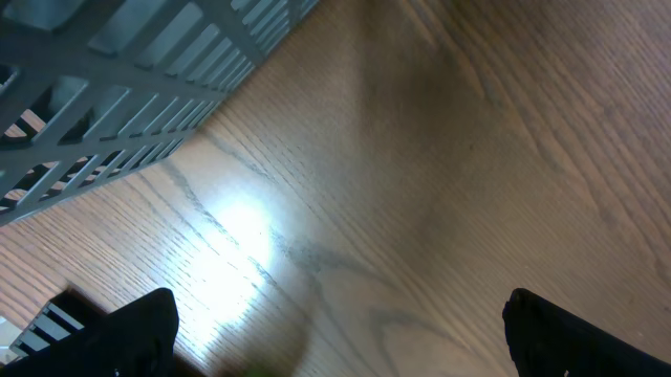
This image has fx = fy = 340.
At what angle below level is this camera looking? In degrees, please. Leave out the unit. 81
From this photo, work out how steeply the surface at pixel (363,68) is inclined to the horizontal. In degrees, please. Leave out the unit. 0
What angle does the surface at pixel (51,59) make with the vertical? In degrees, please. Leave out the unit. 7
